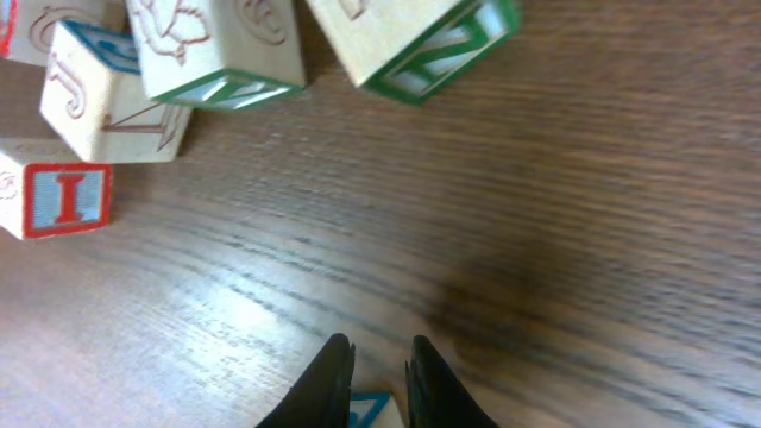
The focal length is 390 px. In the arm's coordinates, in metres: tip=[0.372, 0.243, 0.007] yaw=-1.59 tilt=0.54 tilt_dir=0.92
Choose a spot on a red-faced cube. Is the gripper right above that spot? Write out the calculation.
Red-faced cube: at (54, 188)
Going straight down, the gripper lands at: (400, 330)
Gap right in the picture ≈ -0.130 m
Gap up in the picture ≈ 0.038 m
Picture right, in the arm's axes = (cos(yaw), sin(yaw)) = (cos(-1.59), sin(-1.59)) = (-0.019, -1.000)
Picture up, in the arm's axes = (-sin(yaw), cos(yaw)) = (1.000, -0.019)
Move = gap right × picture right + gap up × picture up = -0.130 × (-0.019, -1.000) + 0.038 × (1.000, -0.019) = (0.040, 0.129) m
New position = tip + move = (0.372, 0.243) + (0.040, 0.129) = (0.412, 0.372) m
Distance to move = √(0.040² + 0.129²) = 0.135 m
Lined up (within 0.02 m)? 0.135 ≥ 0.02, so no
